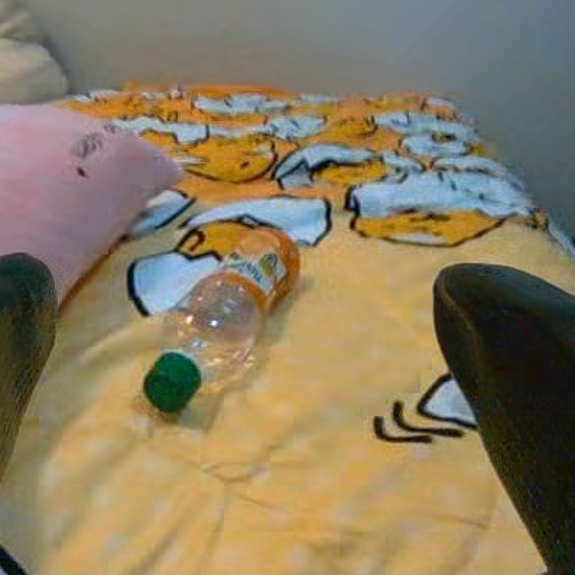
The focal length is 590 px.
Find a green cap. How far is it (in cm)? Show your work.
Location: (169, 383)
Opposite edges: (155, 407), (188, 356)
Apparent span = sqrt((188 - 155)^2 + (407 - 356)^2) = 61 px
Physical span ≈ 3.4 cm
Depth = focal length * physical span / apparent span = 590 * 3.4 / 61 = 32.9 cm
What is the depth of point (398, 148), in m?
0.865
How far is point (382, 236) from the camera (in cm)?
55.4
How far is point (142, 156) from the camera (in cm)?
54.5
